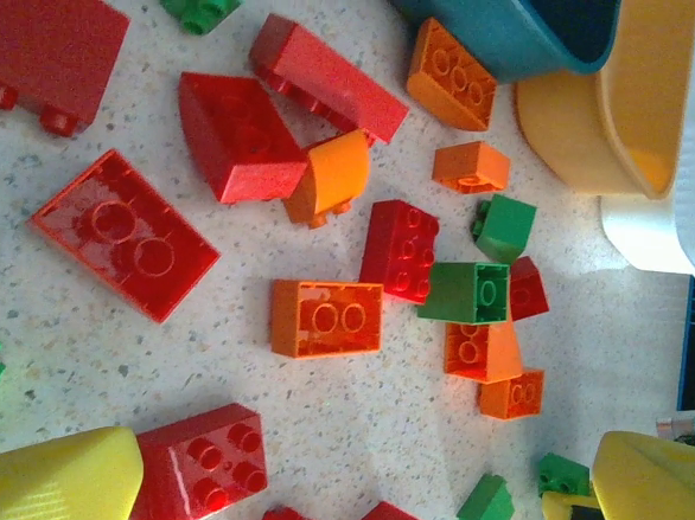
Q1. In top-left-origin pixel coordinates, is the y of the red lego at (110, 219) minus the y of the green curved brick at (199, 17) positive or negative?
A1. positive

Q2. To get the orange brick at (447, 82) sharp after focusing on the red lego at (110, 219), would the focus have to move farther out?
A2. yes

Q3. Which way, left or right, should the view swing so the shot moves off the orange brick at (447, 82) and onto the green curved brick at (199, 17)?
A3. left

Q4. In the camera image, which one lacks the other on its right side: the red lego at (110, 219) or the orange brick at (447, 82)?
A4. the orange brick

Q5. Where, right or left, would the red lego at (110, 219) be in a top-bottom flipped copy of the picture?
A5. left

Q6. If the two objects were actually the same size, which would look bigger in the image, the orange brick at (447, 82) or the green curved brick at (199, 17)?
A6. the green curved brick

